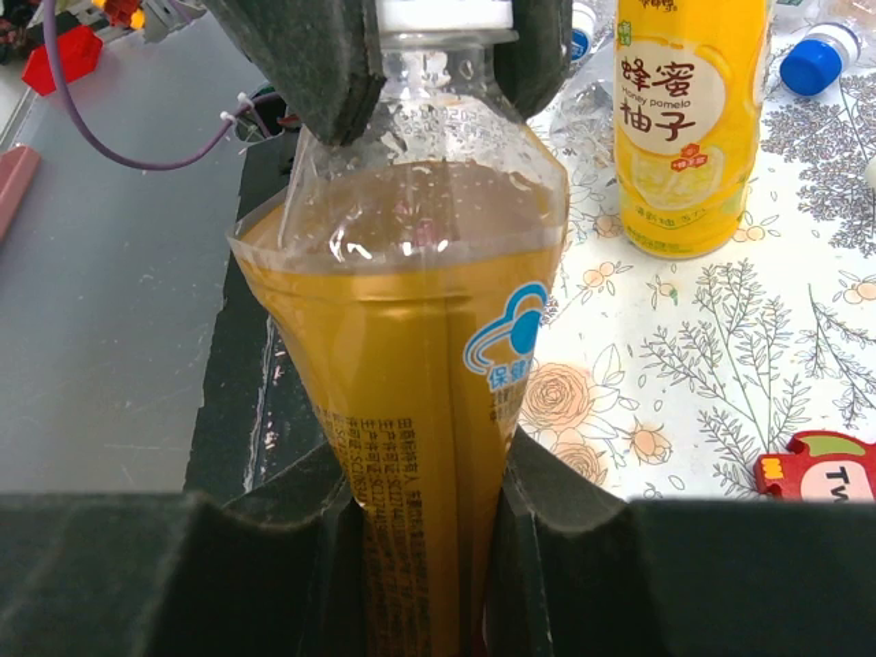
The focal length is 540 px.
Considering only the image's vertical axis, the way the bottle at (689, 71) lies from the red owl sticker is up.
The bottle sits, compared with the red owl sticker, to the left in the photo.
